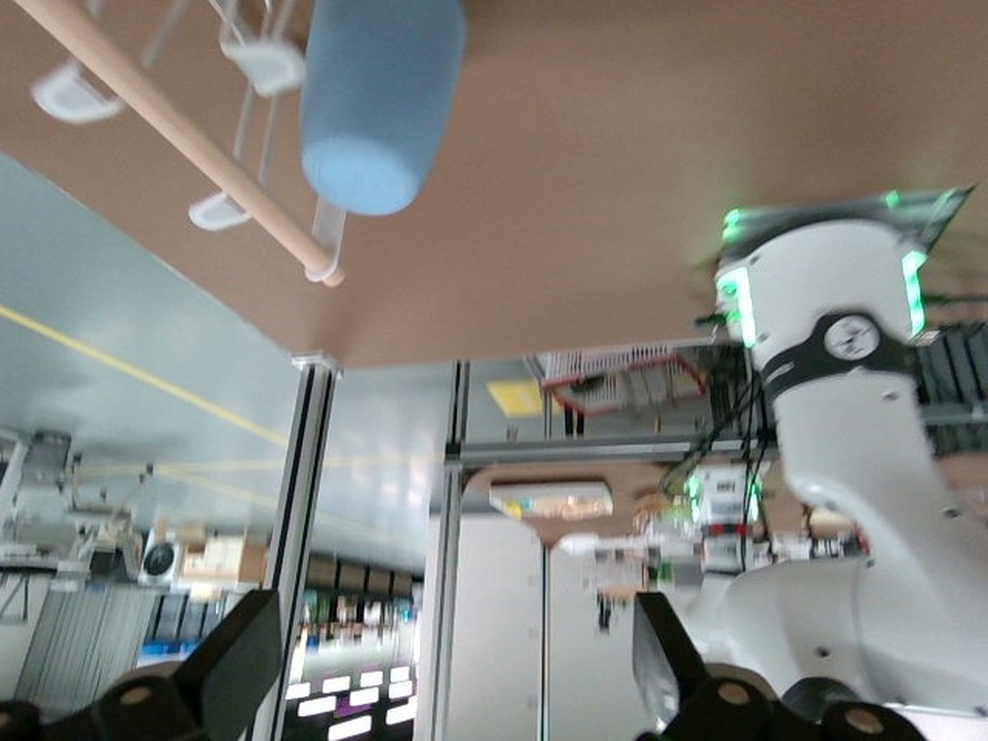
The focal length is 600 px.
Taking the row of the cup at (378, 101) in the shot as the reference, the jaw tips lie below it.
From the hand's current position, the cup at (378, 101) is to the left.
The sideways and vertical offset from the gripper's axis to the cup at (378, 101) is 4.2 cm to the left and 17.3 cm up.
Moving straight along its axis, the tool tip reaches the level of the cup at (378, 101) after 11.0 cm.
